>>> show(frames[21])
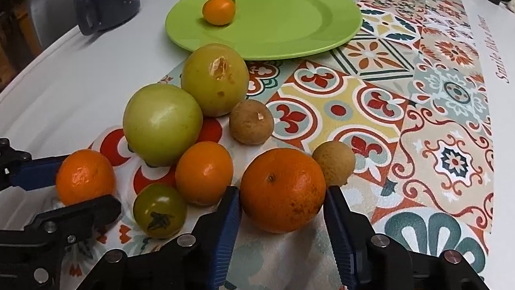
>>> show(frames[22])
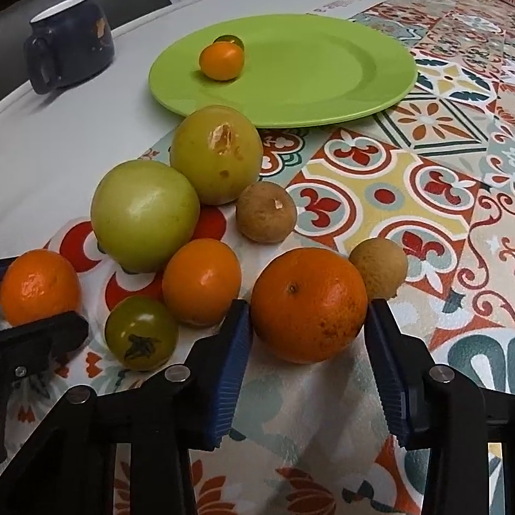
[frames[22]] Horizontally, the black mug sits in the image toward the left.
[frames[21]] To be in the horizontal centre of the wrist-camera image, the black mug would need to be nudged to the right.
